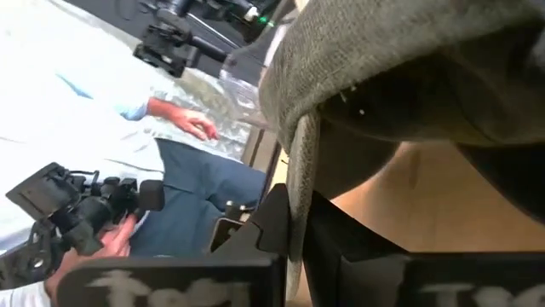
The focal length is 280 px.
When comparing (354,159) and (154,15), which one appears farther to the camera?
(154,15)

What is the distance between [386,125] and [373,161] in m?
0.027

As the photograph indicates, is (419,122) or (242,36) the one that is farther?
(242,36)

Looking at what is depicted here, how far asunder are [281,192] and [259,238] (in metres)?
0.033

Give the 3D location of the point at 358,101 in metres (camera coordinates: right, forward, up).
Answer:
(0.043, 0.134, 0.025)

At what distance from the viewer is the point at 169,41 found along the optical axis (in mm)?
494

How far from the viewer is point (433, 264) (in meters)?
0.035

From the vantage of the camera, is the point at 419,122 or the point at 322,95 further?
the point at 419,122

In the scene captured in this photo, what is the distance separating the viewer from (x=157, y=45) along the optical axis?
19.66 inches

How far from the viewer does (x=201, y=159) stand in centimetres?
78.4

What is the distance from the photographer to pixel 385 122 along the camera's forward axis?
13.9 centimetres

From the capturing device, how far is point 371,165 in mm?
160

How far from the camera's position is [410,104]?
5.43 inches

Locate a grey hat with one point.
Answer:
[400,78]

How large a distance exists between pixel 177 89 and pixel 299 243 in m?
2.303

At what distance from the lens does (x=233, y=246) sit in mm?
62

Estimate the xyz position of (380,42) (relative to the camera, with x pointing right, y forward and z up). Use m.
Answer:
(0.025, 0.064, 0.026)

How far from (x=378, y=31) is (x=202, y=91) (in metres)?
2.363
